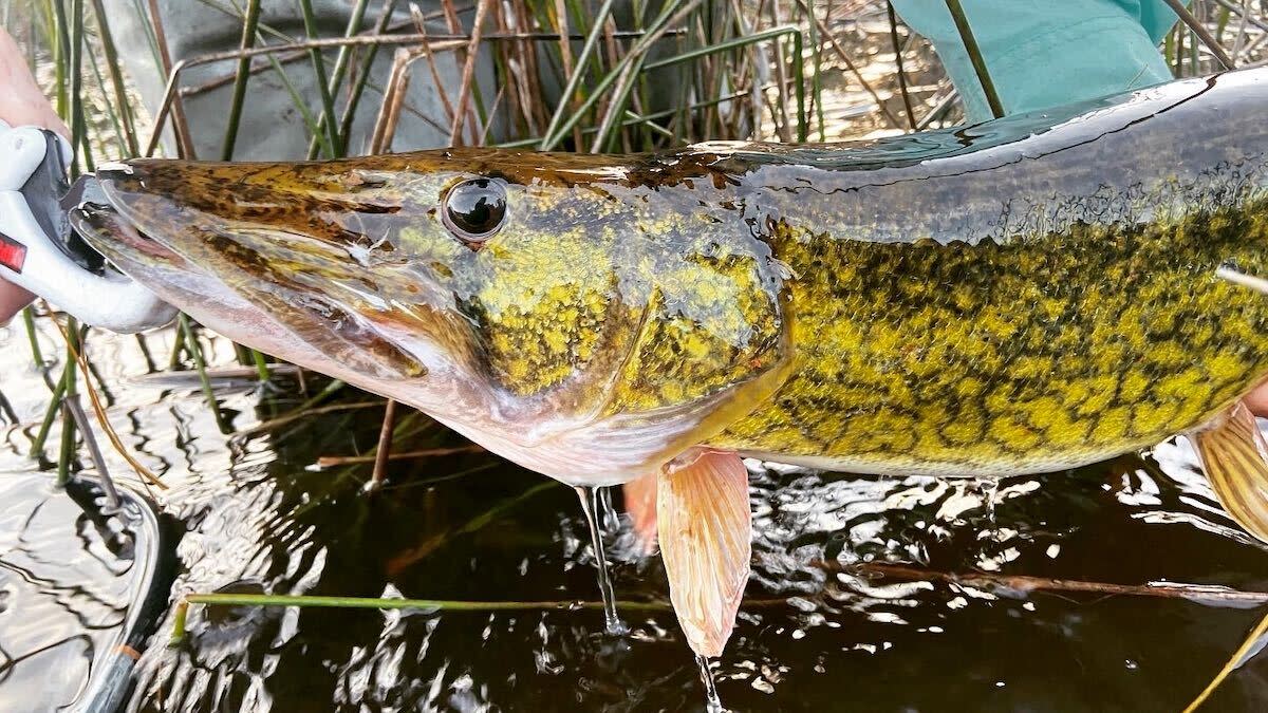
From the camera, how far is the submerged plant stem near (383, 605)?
256 mm from the camera.

